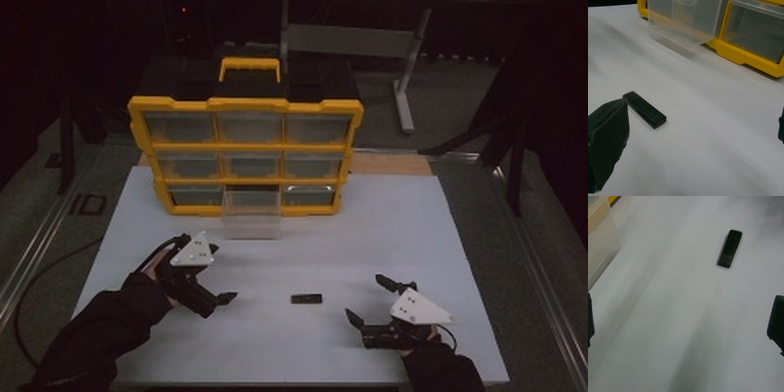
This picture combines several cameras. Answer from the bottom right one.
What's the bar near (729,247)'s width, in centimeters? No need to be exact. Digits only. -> 2
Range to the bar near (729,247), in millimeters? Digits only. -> 232
